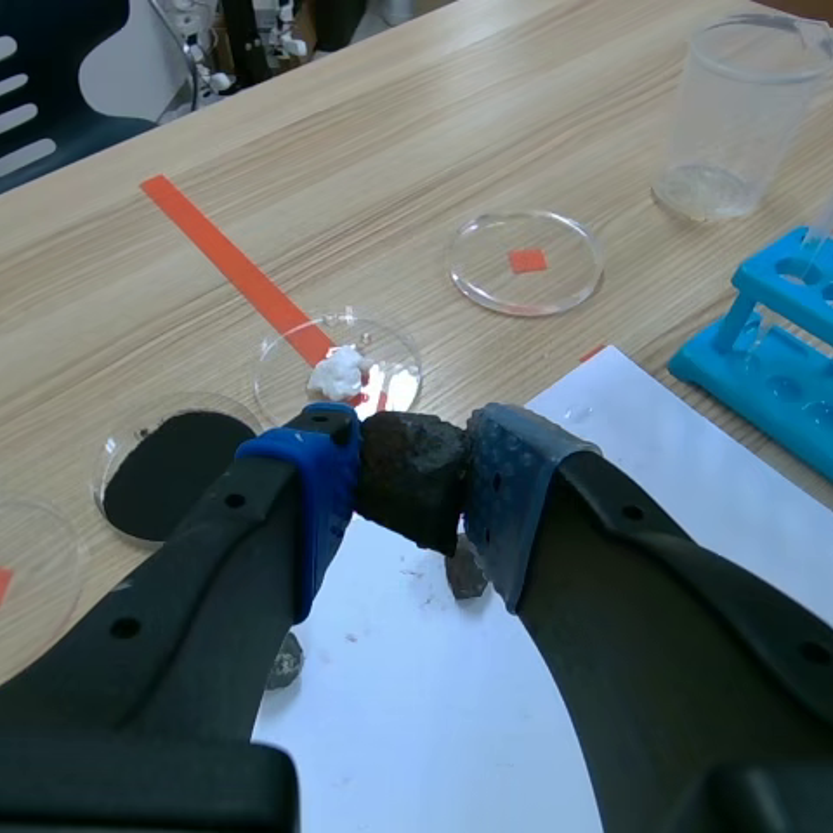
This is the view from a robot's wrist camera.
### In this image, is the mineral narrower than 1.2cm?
no

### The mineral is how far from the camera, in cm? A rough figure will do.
15cm

